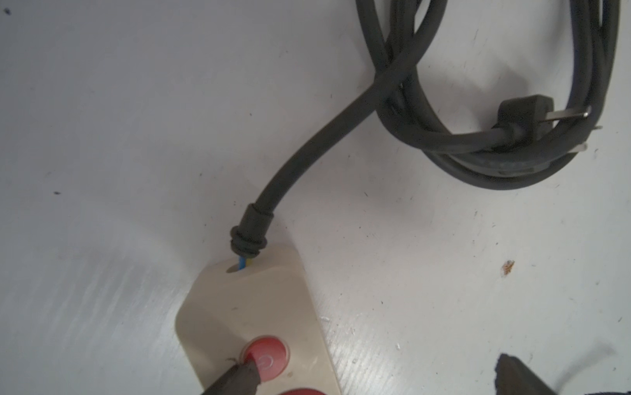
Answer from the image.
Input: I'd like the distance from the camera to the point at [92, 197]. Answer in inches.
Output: approximately 4.4 inches
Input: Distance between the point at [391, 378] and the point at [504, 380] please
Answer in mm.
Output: approximately 83 millimeters
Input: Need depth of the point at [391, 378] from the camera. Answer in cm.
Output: approximately 14.5 centimeters
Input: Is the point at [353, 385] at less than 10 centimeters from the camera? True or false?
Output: false
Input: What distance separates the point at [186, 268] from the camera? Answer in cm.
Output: approximately 11.9 centimeters
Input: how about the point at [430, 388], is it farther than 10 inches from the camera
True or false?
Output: false
